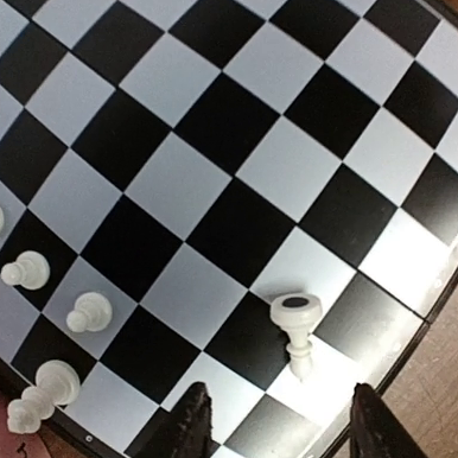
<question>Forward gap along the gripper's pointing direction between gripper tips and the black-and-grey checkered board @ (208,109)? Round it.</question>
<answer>4 inches along the approach axis.</answer>
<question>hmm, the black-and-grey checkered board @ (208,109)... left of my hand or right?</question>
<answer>Left for the black-and-grey checkered board @ (208,109).</answer>
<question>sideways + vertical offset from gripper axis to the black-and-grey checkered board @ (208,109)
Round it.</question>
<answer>The gripper should go 1 inch to the left and 2 inches up.</answer>
